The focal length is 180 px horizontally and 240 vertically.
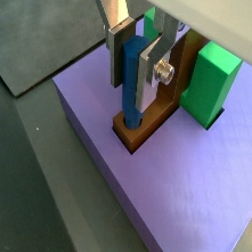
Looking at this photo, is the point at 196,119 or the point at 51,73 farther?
the point at 51,73

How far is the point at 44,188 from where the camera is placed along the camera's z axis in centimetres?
21.1

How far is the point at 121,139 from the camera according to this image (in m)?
0.186

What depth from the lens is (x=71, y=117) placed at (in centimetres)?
24.1

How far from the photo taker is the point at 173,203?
15.6 centimetres

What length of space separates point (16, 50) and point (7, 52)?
1.3cm

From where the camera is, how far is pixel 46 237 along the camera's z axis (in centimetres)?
16.1

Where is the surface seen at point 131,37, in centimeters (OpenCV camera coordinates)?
(0.4, -5.2, 13.9)

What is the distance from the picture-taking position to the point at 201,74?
0.553 feet

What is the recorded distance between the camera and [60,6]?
309mm

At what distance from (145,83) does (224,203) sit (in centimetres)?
10.4

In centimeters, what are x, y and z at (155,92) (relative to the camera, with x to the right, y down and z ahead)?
(2.4, -2.0, 14.5)

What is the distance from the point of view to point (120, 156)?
17.7cm

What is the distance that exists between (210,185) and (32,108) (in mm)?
263

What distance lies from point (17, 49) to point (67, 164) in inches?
6.81

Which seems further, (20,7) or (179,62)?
(20,7)

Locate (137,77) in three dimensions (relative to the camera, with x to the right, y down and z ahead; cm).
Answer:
(0.8, -2.8, 13.4)

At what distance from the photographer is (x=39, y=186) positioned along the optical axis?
0.203 meters

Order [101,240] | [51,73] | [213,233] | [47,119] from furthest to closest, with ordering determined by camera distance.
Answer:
[51,73]
[47,119]
[101,240]
[213,233]

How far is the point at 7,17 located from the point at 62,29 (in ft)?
0.274

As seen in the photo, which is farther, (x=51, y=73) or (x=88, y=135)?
(x=51, y=73)

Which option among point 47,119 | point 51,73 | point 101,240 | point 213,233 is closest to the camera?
point 213,233

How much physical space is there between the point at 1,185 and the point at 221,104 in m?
0.220
